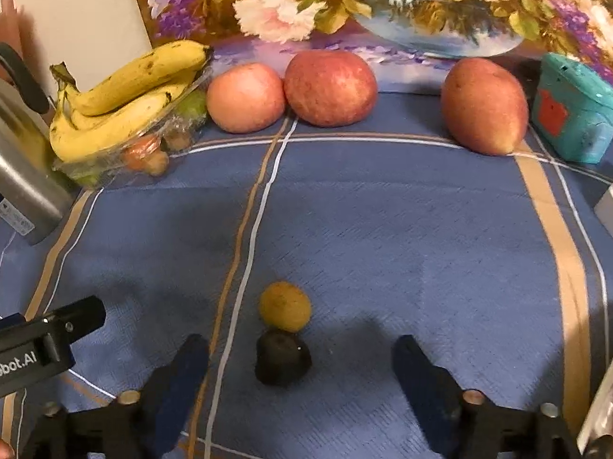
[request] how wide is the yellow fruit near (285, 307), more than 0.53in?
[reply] yes
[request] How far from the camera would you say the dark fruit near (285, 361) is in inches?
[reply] 5.0
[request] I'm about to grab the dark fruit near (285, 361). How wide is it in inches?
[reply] 1.0
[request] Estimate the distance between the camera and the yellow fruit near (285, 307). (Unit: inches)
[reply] 5.4
